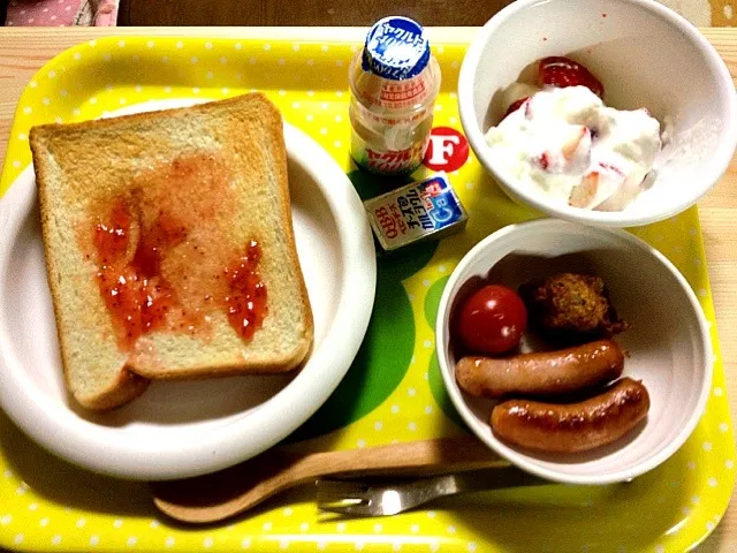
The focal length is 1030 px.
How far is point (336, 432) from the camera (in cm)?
48.9
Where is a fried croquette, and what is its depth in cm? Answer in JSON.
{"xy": [571, 307], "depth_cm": 47.2}
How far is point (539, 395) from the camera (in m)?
0.465
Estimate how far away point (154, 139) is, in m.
0.514
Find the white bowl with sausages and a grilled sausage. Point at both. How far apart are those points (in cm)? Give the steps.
White bowl with sausages: at (645, 343), depth ≈ 48.9 cm
Grilled sausage: at (541, 371), depth ≈ 45.9 cm
Difference in the image plane ≈ 5.5 cm
Depth difference = 48.9 - 45.9 = 3.0 cm
Distance = √(difference in the image plane² + depth difference²) = √(5.5² + 3.0²) = 6.3 cm
